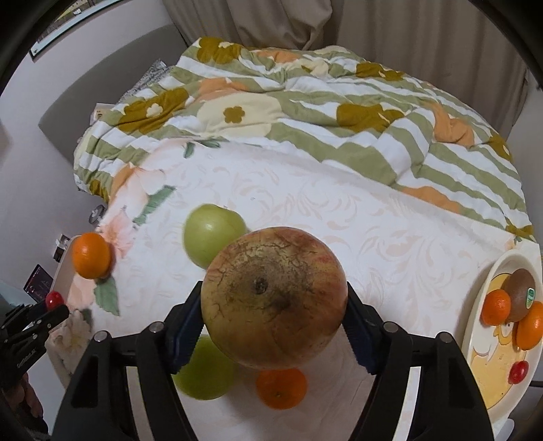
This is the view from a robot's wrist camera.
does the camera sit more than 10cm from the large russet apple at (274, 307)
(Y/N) N
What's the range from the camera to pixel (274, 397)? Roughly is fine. 11cm
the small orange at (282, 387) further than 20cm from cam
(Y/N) N
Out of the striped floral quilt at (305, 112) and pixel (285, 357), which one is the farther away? the striped floral quilt at (305, 112)
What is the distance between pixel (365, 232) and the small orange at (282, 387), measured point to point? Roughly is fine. 15cm
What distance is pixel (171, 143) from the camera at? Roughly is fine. 28cm
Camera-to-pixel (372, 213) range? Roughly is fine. 18cm
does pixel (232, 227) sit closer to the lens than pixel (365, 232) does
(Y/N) Y
